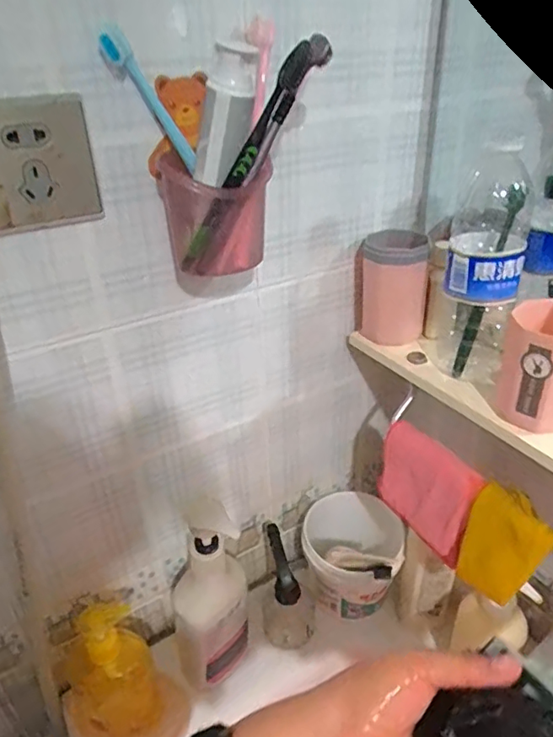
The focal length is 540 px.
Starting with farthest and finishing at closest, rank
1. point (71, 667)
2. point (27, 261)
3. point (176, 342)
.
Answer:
point (71, 667)
point (176, 342)
point (27, 261)

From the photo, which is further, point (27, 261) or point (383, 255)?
point (383, 255)

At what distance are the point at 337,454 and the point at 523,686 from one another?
430 millimetres

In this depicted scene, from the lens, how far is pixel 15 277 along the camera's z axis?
40.2cm

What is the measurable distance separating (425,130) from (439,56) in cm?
6.3

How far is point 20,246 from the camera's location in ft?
1.302

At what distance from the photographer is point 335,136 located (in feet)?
1.611

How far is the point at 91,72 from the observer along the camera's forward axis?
13.92 inches

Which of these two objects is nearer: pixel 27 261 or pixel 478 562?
pixel 27 261

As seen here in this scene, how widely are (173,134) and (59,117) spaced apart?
7.8 centimetres

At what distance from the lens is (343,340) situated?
61.8 cm

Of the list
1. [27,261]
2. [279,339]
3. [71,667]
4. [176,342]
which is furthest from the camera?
[71,667]

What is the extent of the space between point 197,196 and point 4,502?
0.330 meters

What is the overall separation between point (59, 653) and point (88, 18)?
2.073ft

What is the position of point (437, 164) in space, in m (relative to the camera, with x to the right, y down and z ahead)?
(0.166, -0.210, 0.551)

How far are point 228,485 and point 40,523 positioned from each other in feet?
0.672

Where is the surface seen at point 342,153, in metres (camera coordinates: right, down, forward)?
(0.062, -0.202, 0.503)

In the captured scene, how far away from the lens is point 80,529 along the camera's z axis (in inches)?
21.62

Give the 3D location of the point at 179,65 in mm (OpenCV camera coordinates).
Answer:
(-68, -215, 381)

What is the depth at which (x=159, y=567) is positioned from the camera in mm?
636

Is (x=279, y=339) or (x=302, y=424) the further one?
(x=302, y=424)

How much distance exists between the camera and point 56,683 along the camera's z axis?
63.5cm

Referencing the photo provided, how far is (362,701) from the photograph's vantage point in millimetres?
299
